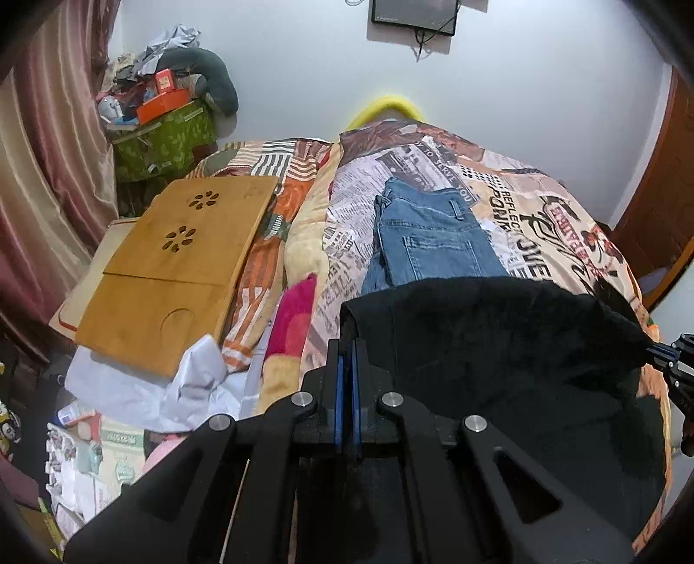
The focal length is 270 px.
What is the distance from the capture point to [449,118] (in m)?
1.187

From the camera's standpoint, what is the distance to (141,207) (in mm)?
1189

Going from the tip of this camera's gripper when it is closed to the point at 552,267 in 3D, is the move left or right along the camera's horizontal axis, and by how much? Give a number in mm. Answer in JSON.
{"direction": "right", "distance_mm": 354}

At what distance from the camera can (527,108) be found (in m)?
1.033

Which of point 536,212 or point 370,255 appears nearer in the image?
point 370,255

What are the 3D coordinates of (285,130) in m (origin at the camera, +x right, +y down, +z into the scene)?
(-0.350, -0.830, 1.287)

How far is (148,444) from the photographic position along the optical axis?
277mm

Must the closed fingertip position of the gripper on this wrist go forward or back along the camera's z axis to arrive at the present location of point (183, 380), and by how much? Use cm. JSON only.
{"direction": "forward", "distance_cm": 12.8}

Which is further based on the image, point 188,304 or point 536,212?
point 536,212

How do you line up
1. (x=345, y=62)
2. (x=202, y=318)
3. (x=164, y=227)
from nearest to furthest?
(x=202, y=318) → (x=164, y=227) → (x=345, y=62)

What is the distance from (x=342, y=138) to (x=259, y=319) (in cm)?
51.2

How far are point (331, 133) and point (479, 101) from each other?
33.50 inches

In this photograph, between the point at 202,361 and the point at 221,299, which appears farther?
the point at 221,299

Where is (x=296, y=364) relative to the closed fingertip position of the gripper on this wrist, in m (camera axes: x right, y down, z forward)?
(-0.051, 0.048, 0.123)

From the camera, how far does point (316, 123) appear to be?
125.8 centimetres

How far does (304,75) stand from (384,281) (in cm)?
127.0

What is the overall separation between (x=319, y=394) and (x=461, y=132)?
5.207ft

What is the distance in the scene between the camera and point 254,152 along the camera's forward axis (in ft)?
2.504

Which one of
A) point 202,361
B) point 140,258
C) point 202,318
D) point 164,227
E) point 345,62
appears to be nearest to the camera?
point 202,361

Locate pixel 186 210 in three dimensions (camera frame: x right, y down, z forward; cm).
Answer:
(-36.7, -15.8, 51.1)

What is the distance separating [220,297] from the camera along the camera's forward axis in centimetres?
38.0

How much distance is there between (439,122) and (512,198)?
37.94 inches

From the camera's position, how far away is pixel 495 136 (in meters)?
1.217

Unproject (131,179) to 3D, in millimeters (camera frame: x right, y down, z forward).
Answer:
(-1133, -529, 976)

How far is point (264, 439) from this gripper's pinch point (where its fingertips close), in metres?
0.077

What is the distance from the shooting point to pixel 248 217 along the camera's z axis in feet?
1.656

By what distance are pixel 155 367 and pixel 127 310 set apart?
5.29 inches
